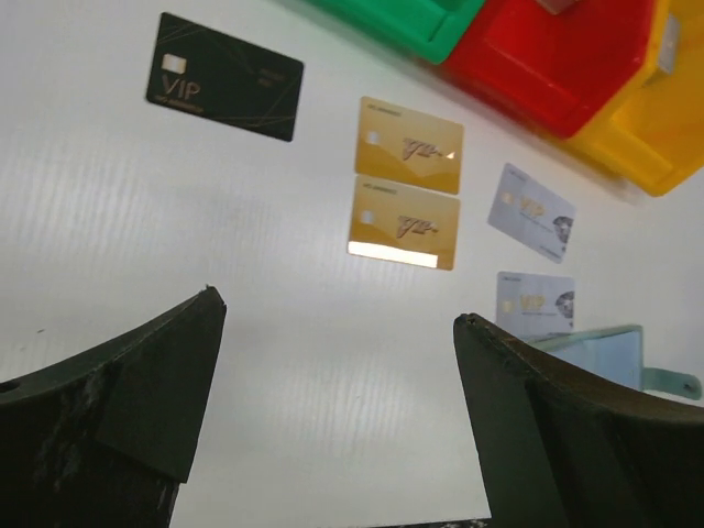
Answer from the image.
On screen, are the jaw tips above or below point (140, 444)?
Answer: Above.
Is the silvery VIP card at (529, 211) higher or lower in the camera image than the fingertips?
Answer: Higher.
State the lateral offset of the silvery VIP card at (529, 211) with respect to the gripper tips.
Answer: Right 0.149 m.
